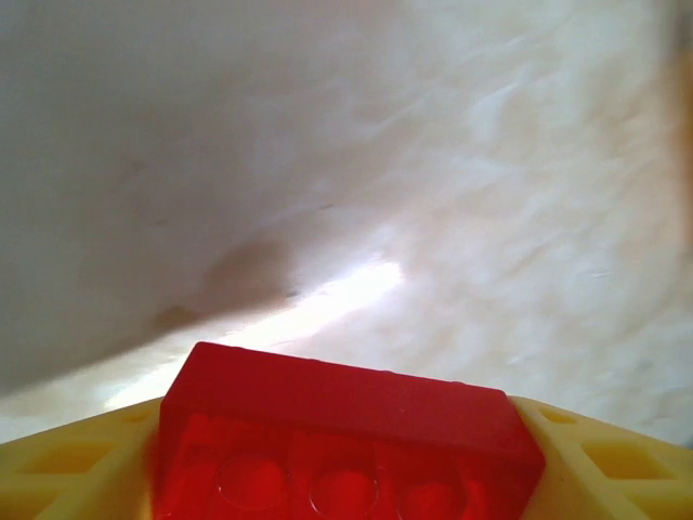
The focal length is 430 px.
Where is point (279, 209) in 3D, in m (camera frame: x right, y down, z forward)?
(-0.016, -0.014, 0.113)

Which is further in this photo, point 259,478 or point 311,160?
point 311,160

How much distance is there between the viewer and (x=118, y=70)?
8.7 cm

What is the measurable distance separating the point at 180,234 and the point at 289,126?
38 millimetres

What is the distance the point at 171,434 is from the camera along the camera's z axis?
68 mm

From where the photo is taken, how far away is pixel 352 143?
0.381 feet

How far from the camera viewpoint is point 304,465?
7.0cm

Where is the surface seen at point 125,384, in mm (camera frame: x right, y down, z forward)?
(-55, 31, 108)

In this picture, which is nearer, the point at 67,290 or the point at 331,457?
the point at 331,457

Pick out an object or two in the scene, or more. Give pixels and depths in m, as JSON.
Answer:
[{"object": "red lego", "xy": [347, 432], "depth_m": 0.068}]

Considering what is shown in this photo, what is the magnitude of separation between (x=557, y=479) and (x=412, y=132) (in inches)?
3.65

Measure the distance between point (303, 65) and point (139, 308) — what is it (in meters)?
0.072

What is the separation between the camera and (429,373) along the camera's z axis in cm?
16.1

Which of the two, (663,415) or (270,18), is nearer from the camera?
(270,18)

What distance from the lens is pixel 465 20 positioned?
0.392 feet

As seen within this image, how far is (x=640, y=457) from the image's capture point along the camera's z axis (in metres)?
0.069

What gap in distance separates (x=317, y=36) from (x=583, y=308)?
0.170 m

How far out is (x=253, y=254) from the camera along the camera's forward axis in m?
0.113
